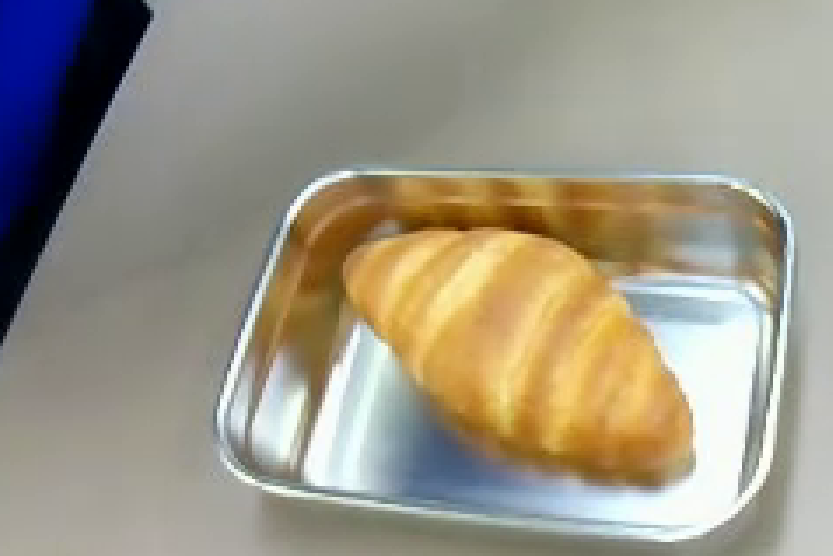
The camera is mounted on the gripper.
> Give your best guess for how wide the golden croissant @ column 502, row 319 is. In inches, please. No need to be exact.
Best guess: 3 inches.
